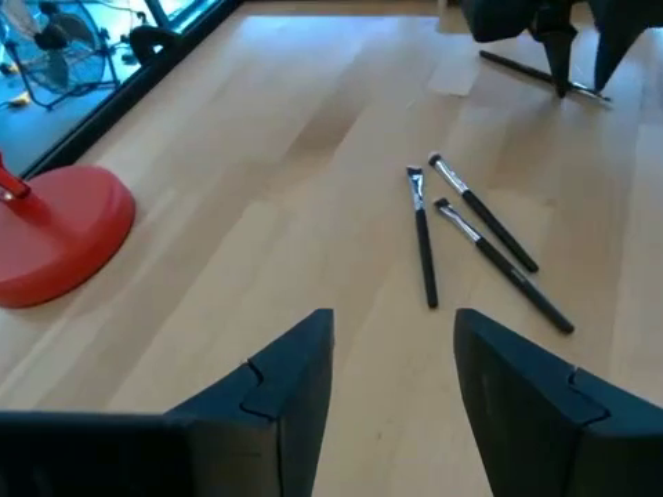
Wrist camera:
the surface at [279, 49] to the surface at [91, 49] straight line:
98.9 inches
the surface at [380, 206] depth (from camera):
14.1 inches
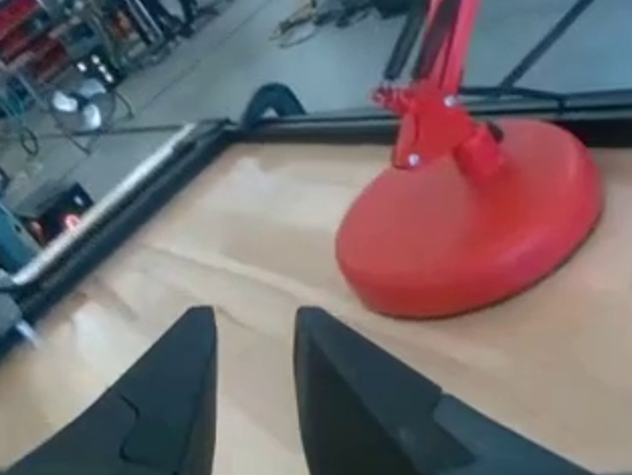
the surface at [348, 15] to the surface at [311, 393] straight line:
158.2 inches
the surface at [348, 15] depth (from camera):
153.2 inches
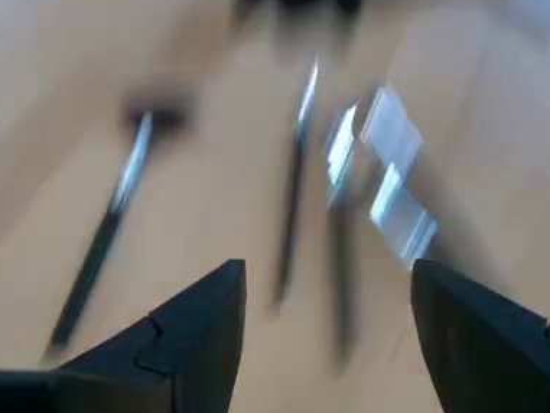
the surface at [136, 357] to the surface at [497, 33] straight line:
12.5 inches
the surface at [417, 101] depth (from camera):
10.9 inches
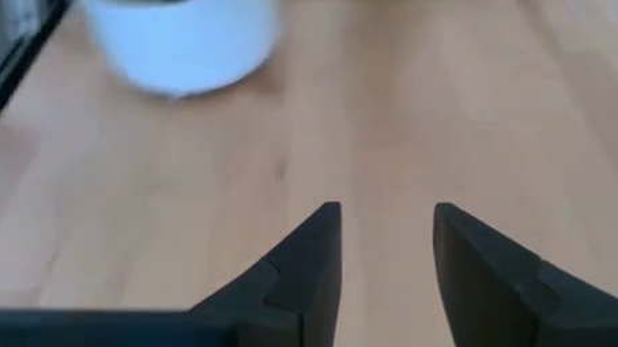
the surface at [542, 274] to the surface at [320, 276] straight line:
1.4 inches
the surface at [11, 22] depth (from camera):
17.4 inches
